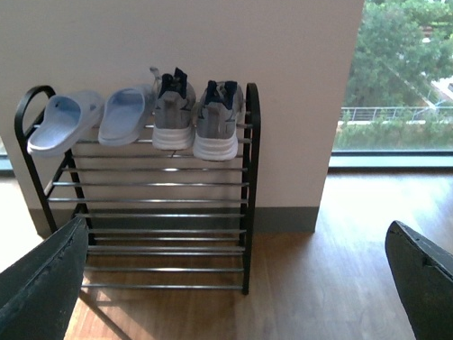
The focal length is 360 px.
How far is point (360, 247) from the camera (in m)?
1.06
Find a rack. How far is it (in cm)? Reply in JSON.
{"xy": [178, 197], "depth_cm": 101.3}
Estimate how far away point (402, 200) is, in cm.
122.2
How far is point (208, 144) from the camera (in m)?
0.66
